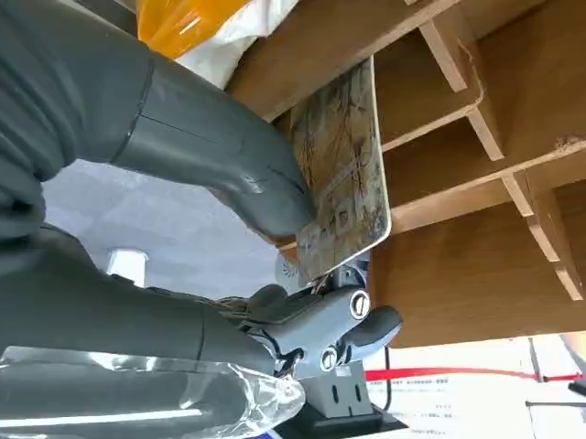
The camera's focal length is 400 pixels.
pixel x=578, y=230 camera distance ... 17.1 centimeters.
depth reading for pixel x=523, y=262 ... 18.5 centimeters.
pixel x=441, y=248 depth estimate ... 22.0 centimeters.
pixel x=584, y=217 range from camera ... 17.1 centimeters.
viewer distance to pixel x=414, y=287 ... 22.4 centimeters.
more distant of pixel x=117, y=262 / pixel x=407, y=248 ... Pixel x=117, y=262.
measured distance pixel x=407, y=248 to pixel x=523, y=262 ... 6.6 centimeters.
